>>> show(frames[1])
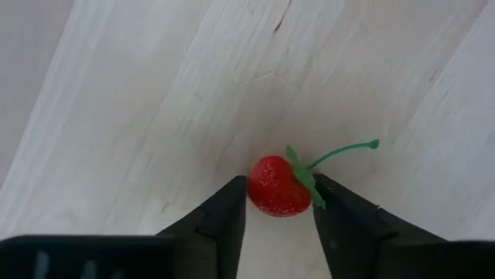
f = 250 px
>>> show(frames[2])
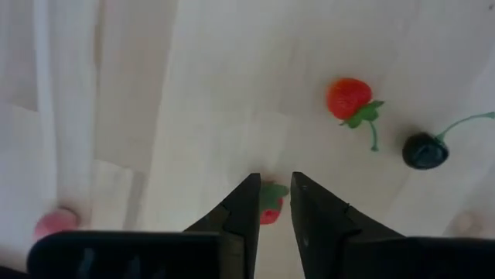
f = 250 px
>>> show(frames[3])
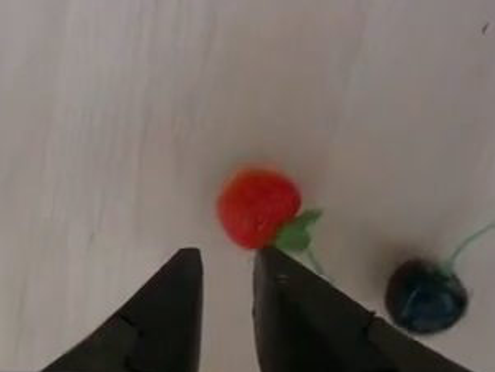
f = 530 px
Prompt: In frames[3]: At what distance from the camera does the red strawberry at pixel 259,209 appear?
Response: 16.9cm

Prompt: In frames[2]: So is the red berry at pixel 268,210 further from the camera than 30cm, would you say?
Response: no

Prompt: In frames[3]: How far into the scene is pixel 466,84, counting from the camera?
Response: 17.7cm

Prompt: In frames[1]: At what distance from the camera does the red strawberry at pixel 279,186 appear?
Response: 9.1cm

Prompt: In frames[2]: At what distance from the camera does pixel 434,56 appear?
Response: 15.0cm

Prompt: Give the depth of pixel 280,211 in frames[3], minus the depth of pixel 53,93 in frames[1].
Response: 7.6cm

